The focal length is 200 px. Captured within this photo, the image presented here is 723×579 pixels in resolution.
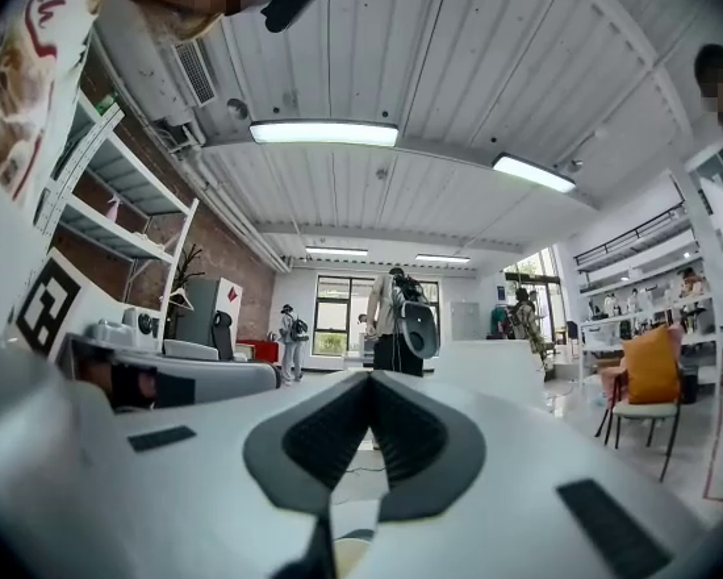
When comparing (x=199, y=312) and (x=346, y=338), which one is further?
(x=346, y=338)

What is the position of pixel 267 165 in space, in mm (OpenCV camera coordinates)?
(-1208, -1553, 2108)

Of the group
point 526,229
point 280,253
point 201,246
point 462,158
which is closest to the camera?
point 462,158

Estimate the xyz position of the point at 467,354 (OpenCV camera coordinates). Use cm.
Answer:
(14.7, 9.3, 25.3)

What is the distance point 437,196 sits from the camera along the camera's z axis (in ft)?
8.43

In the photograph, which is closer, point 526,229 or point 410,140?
point 410,140

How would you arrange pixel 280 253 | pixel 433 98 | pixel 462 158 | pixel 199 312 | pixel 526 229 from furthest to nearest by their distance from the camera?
pixel 280 253, pixel 526 229, pixel 199 312, pixel 462 158, pixel 433 98

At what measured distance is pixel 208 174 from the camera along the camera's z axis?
1713mm

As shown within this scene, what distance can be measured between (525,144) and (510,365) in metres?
2.59

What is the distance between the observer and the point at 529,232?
314.0cm

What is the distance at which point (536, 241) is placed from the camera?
3345mm

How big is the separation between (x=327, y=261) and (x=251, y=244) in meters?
2.15

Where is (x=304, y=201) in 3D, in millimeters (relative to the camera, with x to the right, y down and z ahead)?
(-898, -1349, 2850)

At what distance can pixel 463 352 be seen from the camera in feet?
0.85

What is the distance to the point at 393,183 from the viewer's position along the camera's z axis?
7.856ft

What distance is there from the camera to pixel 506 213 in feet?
8.75

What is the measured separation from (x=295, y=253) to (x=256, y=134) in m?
3.65

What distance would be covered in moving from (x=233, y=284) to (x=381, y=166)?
2366mm

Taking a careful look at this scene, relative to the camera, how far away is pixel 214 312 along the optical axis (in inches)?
77.73

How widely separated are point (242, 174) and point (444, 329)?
5329 mm

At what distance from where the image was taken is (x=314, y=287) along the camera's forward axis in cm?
521.2

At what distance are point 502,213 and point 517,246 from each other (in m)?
1.56

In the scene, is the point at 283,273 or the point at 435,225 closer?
the point at 435,225
